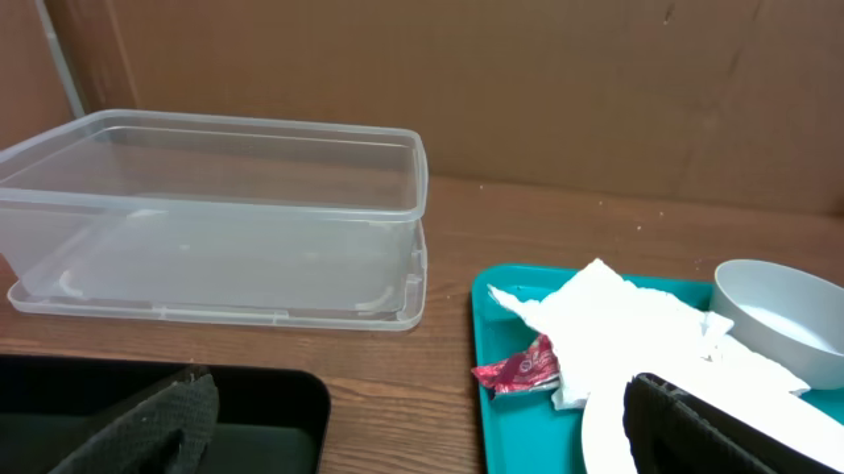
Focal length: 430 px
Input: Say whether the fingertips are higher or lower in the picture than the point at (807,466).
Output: higher
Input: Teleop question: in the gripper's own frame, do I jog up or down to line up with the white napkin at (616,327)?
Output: down
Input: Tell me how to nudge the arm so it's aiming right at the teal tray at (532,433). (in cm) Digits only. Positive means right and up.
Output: +6.8, -15.7
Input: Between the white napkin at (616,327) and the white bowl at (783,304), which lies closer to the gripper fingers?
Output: white napkin
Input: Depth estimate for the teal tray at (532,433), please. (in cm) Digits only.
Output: 26.9
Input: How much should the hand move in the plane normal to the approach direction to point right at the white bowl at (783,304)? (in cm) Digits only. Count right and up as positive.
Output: +32.2, -14.8
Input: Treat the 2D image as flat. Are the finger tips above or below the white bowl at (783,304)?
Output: below
